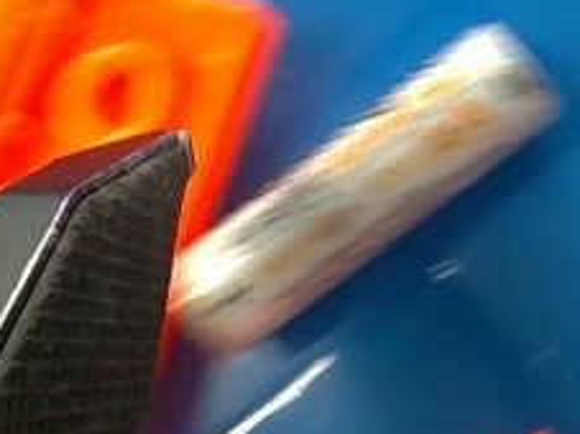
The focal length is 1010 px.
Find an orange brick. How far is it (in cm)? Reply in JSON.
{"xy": [54, 80], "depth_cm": 12.5}
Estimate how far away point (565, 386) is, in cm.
11.4
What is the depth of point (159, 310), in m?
0.091
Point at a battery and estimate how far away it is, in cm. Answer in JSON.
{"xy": [369, 177], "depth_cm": 11.5}
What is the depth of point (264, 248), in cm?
11.5
